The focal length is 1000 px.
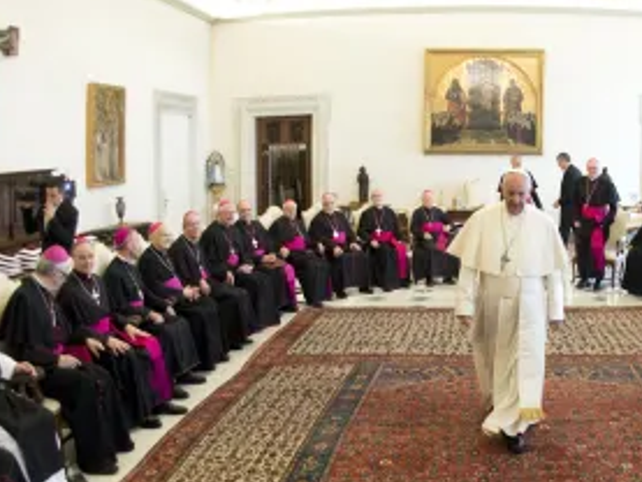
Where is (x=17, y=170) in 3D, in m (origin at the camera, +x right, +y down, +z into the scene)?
(-3.20, -0.73, 11.61)

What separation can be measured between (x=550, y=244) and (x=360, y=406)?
2.12 meters

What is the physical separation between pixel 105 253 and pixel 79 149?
4912 millimetres

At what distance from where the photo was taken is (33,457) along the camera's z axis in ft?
19.7

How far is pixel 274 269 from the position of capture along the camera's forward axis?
12.3 meters

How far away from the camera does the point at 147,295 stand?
30.2ft

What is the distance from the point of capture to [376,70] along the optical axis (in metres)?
18.2

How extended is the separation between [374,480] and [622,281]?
30.4 feet

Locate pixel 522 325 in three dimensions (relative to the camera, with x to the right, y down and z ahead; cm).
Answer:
(142, 59, 691)

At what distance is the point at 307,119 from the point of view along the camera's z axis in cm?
1874

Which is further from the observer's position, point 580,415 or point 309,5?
point 309,5

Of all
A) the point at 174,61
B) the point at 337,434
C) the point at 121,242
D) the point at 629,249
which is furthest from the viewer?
the point at 174,61

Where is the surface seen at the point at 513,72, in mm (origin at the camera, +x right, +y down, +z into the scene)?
(3428, -2999, 17760)

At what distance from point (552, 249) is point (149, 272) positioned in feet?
13.2

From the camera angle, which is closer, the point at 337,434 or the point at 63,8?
the point at 337,434

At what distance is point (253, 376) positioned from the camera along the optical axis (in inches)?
368

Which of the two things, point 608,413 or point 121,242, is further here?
point 121,242

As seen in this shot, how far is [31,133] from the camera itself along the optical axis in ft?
39.7

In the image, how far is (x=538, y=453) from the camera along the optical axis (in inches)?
263

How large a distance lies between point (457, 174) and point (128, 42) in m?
6.11

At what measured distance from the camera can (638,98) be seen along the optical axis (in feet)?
57.1

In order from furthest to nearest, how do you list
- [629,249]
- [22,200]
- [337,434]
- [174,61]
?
1. [174,61]
2. [629,249]
3. [22,200]
4. [337,434]

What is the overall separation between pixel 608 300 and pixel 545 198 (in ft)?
15.0
